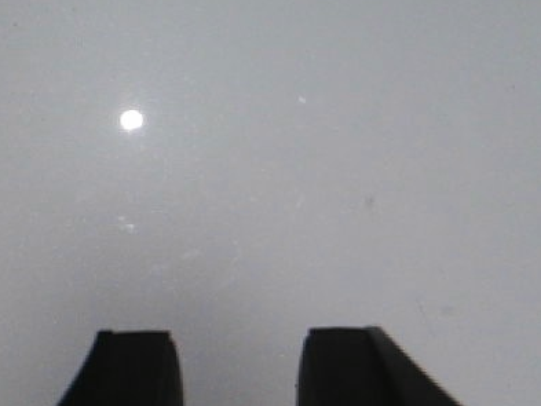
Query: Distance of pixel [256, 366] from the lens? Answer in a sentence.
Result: From where the picture was taken, pixel [256, 366] is about 301 mm away.
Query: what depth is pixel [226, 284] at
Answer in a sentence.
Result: The distance from the camera to pixel [226, 284] is 316 mm.
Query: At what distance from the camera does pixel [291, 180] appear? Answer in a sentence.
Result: In this image, the depth of pixel [291, 180] is roughly 341 mm.
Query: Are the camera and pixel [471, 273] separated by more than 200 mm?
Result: yep
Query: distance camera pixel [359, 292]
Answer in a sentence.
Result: Pixel [359, 292] appears at a camera distance of 318 mm.
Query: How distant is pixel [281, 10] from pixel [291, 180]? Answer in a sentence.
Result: Pixel [281, 10] lies at a distance from pixel [291, 180] of about 110 mm.
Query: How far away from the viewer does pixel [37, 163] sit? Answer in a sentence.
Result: From the viewpoint of this photo, pixel [37, 163] is 337 mm away.
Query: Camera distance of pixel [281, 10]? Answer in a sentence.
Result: The estimated depth of pixel [281, 10] from the camera is 388 mm.
